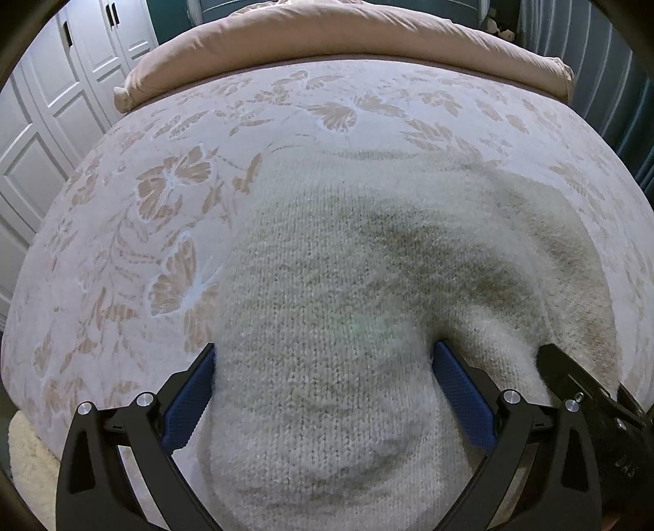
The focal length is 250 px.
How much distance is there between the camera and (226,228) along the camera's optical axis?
200 mm

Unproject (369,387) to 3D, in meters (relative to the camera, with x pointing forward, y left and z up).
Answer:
(0.094, -0.016, -0.046)

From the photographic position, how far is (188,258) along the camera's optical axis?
0.19 m

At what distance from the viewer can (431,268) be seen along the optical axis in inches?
4.68

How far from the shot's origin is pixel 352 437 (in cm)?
8.4

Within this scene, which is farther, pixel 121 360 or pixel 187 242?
pixel 187 242

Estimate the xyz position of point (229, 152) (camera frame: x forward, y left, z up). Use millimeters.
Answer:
(262, 121, 147)

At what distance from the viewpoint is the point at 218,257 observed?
0.19 metres

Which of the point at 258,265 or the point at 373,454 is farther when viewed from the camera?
the point at 258,265

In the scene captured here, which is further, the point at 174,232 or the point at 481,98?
the point at 481,98

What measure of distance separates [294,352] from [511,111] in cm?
59.8

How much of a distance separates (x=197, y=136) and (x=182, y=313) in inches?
11.35

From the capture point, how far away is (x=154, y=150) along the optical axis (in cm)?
30.5

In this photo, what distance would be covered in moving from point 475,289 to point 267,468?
5.00 inches

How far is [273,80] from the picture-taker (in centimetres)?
40.6

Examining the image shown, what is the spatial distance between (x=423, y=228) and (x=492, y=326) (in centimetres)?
6.3

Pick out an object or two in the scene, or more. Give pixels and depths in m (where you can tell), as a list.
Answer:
- pinkish duvet roll (327, 45)
- cream knitted sweater (348, 286): 0.112 m

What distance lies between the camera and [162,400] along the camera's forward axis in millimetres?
67
